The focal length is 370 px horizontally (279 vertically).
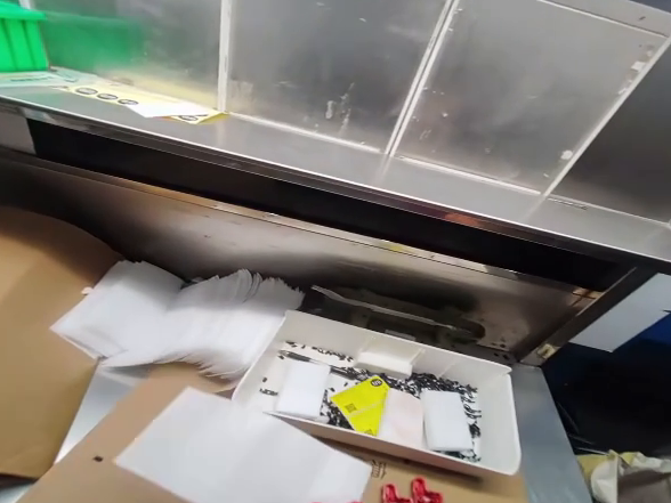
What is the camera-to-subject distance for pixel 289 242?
63.3 cm

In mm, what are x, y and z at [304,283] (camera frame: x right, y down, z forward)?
(-53, 76, 667)

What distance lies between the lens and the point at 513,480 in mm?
472

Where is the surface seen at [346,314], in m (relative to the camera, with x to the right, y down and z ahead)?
(0.021, 0.145, 0.637)

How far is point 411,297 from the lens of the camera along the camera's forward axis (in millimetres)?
641

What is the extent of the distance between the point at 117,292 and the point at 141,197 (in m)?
0.206

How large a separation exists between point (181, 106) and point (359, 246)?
0.342 metres

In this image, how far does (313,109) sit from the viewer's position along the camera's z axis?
1.515ft

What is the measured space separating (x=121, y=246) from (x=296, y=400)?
478 mm

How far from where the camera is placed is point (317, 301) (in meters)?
0.681

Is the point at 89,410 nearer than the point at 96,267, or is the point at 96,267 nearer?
the point at 89,410

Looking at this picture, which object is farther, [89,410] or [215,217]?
[215,217]

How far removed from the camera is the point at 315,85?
44.3cm

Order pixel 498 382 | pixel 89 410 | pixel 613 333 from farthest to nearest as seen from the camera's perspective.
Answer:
pixel 613 333 > pixel 498 382 > pixel 89 410

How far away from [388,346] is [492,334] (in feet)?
0.909

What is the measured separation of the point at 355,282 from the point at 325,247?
0.098 meters

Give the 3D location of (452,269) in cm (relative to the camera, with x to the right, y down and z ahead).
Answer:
(20.2, 4.1, 61.6)

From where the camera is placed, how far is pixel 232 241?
65.7cm

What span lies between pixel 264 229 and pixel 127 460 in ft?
1.386

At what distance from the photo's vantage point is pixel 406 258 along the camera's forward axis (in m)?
0.613

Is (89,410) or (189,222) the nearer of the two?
(89,410)

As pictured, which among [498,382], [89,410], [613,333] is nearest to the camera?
[89,410]

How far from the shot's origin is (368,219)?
2.080 ft
